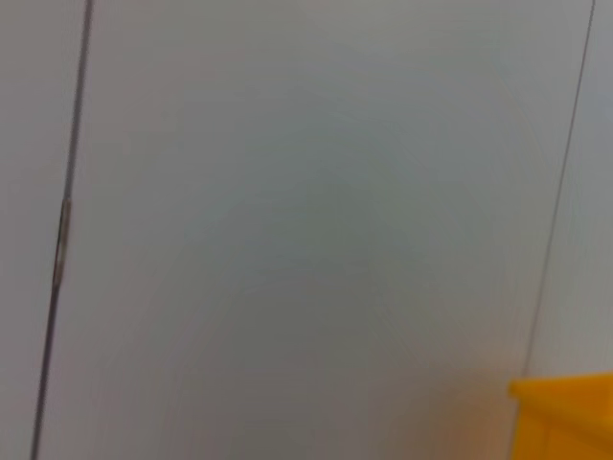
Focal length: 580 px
### Is the distance from the camera to the spot at pixel (529, 428) greater than the distance to the spot at pixel (577, 53)?
no

### Is the camera more than 18 in away from the spot at pixel (60, 274)?
no

### Check: the spot at pixel (35, 394) nearer than 7 in to camera?
no

### Are the camera and the spot at pixel (276, 344) separated by more than 8 in?
yes

### how far is the spot at pixel (276, 344) from the spot at pixel (35, 394) in real life
Report lengths in inches. No need to be exact.
6 in

### How far does the spot at pixel (465, 85) lie from the point of view of this shot? Report lengths in inches. No need to be exact.
17 in

### I'd like the distance from the camera to the spot at pixel (525, 400). Report lengths in inches. No need to be exact.
16 in

